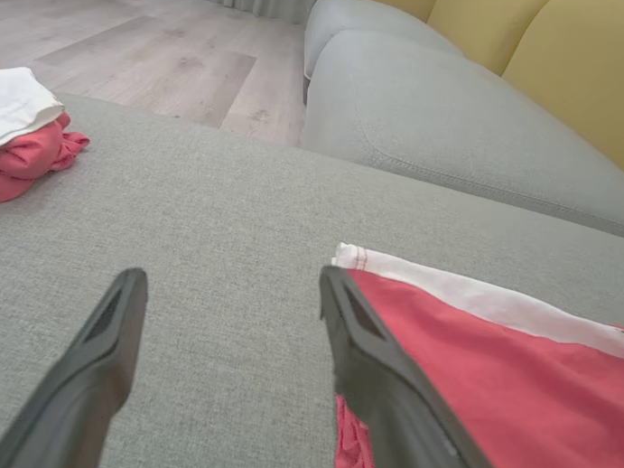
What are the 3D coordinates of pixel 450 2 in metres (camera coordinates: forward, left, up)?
(2.364, -0.681, 1.161)

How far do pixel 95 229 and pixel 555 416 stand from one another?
276 millimetres

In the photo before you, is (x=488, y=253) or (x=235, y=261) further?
(x=488, y=253)

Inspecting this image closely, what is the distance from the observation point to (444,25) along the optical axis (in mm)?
2336

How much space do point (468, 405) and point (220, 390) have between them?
120mm

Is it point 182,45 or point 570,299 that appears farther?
point 182,45

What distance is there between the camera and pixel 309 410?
8.39 inches

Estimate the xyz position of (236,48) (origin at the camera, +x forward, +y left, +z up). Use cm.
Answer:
(235.7, 40.6, 100.0)

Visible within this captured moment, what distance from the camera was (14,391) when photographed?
0.172 metres

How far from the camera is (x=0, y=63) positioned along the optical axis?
133.0cm

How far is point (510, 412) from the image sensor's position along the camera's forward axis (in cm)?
23.1

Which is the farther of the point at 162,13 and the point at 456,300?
the point at 162,13

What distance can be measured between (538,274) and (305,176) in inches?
8.02

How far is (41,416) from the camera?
0.059m

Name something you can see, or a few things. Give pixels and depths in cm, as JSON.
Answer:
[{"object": "shorts", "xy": [557, 407], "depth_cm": 24.6}]

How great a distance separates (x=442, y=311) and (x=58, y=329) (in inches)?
8.40

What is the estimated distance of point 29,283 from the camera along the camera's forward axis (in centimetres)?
21.5

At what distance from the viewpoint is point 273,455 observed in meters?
0.192
